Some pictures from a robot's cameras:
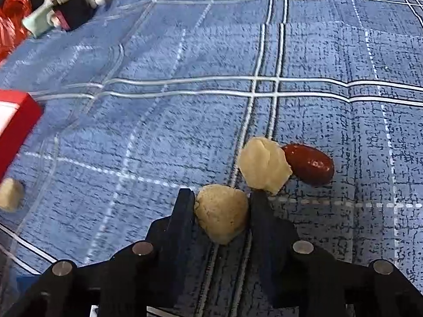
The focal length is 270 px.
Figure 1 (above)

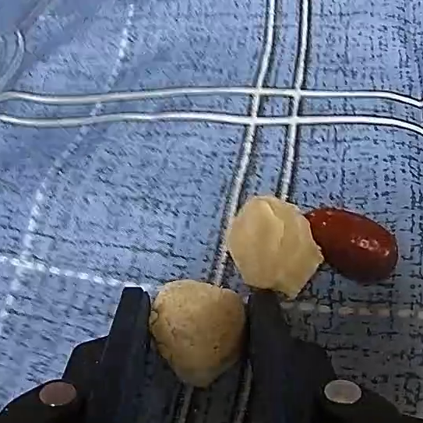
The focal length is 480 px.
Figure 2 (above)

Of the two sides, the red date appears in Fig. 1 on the right.
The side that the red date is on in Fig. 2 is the right.
